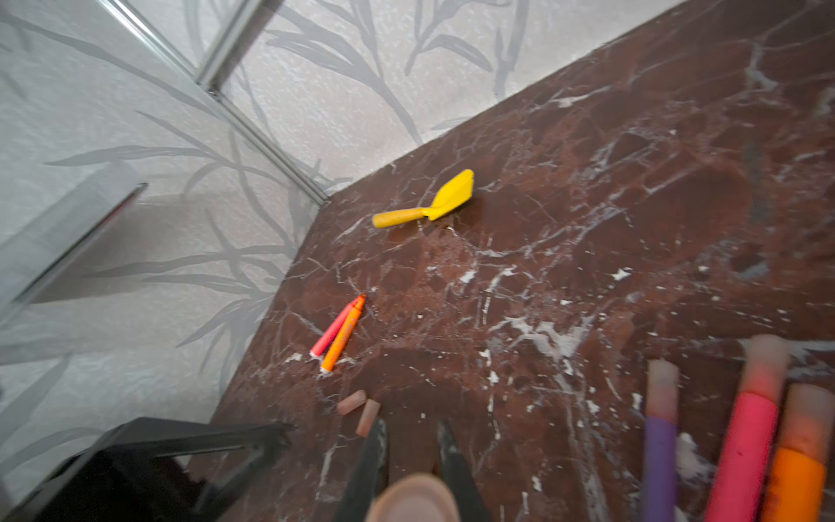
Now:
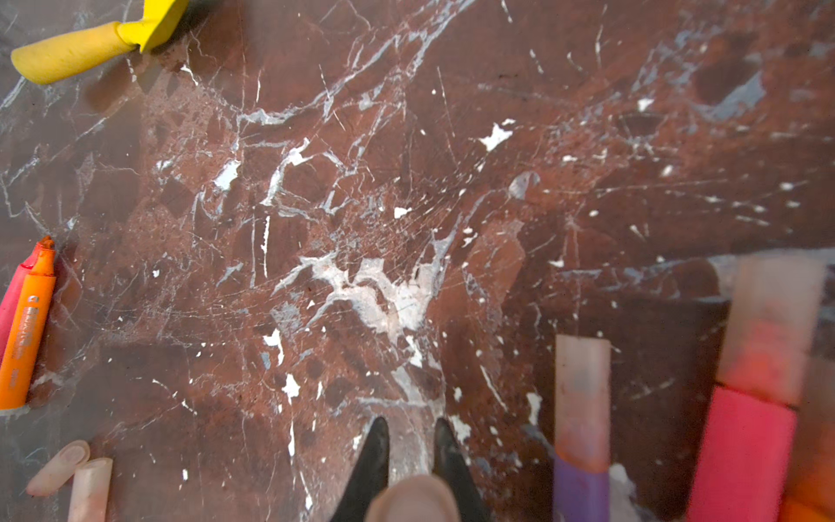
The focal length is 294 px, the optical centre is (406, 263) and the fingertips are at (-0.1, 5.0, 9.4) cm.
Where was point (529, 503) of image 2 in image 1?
[631, 448]
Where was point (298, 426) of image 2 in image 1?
[495, 397]
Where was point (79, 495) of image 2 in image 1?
[367, 412]
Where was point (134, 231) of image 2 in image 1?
[410, 296]
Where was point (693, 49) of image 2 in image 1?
[729, 248]
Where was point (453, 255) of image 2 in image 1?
[593, 324]
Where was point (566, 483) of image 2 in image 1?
[652, 428]
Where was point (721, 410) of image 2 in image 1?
[738, 402]
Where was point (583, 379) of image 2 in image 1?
[663, 381]
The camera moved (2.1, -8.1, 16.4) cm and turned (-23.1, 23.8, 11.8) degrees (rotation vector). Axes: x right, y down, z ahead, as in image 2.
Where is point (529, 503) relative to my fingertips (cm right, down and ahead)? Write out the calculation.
In image 1: (631, 448)
Lens distortion: small
Without the rotation = (631, 448) rotated by (23.1, -23.8, -11.8) degrees = (476, 267)
Parallax in y = 267 - 503 = -236 px
Pixels from centre = 267 - 263 = 4 px
Depth = (focal length × move down - pixels from centre × move ahead) / parallax = (294 × (-8.1) - 4 × 16.4) / (-236) = (-2381.4 - 65.6) / (-236) = -2447 / (-236) = 10.4 cm
Right of the camera ≈ 4.4 cm
Down from the camera ≈ 8.0 cm
Offset = (right, down, depth) - fingertips = (4.4, 8.0, 10.4) - (-0.1, 5.0, 9.4) = (4.5, 3.0, 1.0) cm
Between the fingers? no
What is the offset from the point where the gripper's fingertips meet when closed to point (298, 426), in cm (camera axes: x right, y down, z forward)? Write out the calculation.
In image 1: (495, 397)
Lens distortion: small
Without the rotation = (495, 397) rotated by (23.1, -23.8, -11.8) degrees = (378, 261)
Parallax in y = 261 - 426 = -165 px
Pixels from centre = 261 - 263 = -2 px
Depth = (focal length × move down - pixels from centre × move ahead) / parallax = (294 × (-8.1) - (-2) × 16.4) / (-165) = (-2381.4 - (-32.8)) / (-165) = -2348.6 / (-165) = 14.2 cm
Right of the camera ≈ -5.2 cm
Down from the camera ≈ 7.4 cm
Offset = (right, down, depth) - fingertips = (-5.2, 7.4, 14.2) - (-0.1, 5.0, 9.4) = (-5.1, 2.4, 4.8) cm
Between the fingers? no
